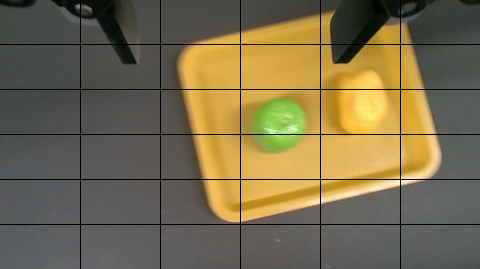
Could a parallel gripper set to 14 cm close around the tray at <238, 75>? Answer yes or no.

no

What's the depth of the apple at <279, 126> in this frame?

43.0 cm

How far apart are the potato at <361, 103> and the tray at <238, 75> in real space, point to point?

18.0 cm

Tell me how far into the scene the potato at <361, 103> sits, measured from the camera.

43.8 cm

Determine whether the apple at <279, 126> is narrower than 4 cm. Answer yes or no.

no

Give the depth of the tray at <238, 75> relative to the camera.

49.6 cm

